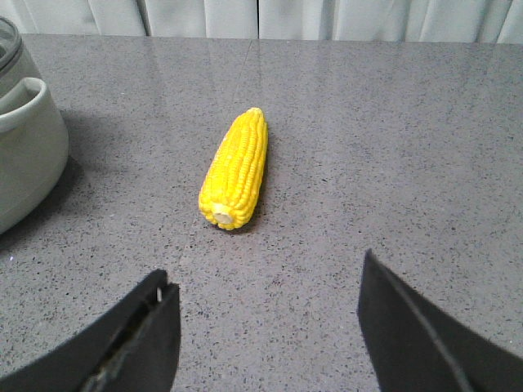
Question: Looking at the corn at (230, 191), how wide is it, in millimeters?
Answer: 48 millimeters

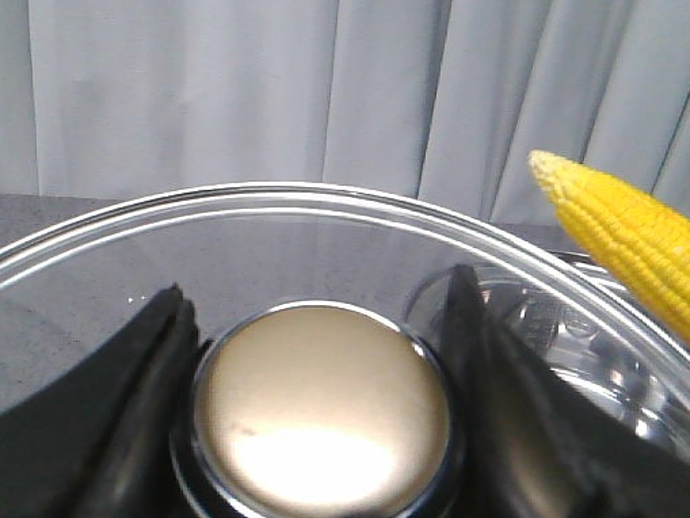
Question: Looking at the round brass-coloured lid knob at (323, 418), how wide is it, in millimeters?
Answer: 37 millimeters

